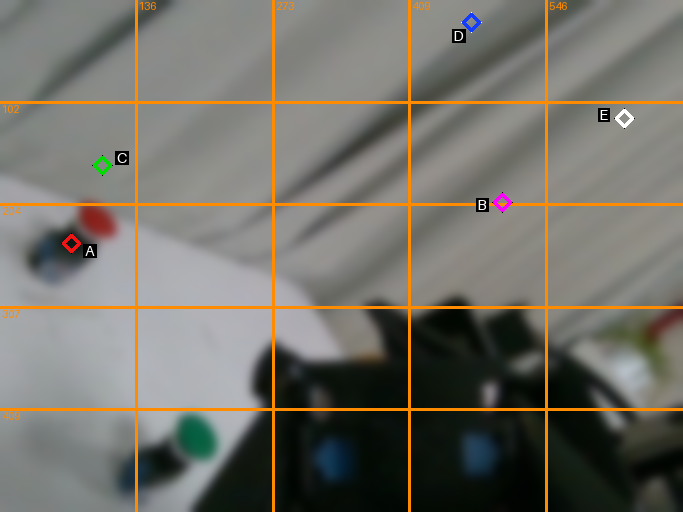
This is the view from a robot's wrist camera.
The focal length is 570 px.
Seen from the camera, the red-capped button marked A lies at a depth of 49.5 cm.
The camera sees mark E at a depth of 94.8 cm.
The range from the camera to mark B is 100.8 cm.
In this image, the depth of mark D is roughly 66.4 cm.
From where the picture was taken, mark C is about 58.7 cm away.
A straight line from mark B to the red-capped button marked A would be 73.4 cm long.
